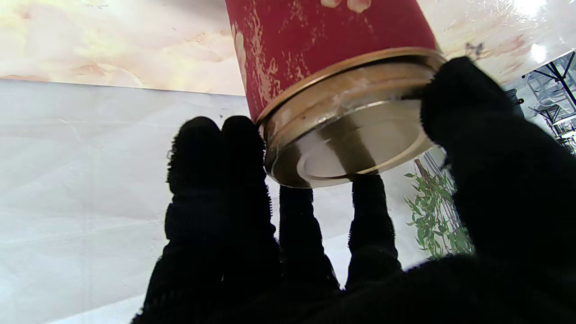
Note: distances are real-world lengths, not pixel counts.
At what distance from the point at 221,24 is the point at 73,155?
207mm

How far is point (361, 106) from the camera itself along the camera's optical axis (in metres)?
0.088

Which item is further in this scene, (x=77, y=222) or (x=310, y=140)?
(x=77, y=222)

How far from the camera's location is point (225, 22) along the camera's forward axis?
0.244 m

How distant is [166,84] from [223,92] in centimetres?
7.4

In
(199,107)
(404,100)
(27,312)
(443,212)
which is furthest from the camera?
(443,212)

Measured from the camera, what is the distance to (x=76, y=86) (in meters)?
0.264

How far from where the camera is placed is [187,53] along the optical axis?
267 millimetres

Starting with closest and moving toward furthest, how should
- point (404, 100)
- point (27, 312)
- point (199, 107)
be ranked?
point (404, 100) → point (27, 312) → point (199, 107)

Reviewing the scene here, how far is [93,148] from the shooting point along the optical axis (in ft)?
0.877

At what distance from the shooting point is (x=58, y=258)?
21.9cm

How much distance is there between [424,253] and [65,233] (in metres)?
0.553

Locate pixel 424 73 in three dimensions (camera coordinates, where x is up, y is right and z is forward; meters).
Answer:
(0.032, 0.049, 0.092)

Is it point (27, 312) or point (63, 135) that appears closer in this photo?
point (27, 312)

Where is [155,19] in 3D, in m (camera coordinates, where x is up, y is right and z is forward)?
(0.126, -0.123, 0.219)

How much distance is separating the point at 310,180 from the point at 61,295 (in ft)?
0.813

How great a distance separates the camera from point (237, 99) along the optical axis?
37.8 centimetres

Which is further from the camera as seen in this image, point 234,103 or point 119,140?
point 234,103

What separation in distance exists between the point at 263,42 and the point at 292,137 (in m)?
0.045

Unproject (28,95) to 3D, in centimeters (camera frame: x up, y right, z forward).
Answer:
(6.4, -27.0, 24.5)

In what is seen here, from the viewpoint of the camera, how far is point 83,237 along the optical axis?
23.5cm

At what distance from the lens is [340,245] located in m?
0.403

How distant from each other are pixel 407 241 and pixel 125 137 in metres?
0.498
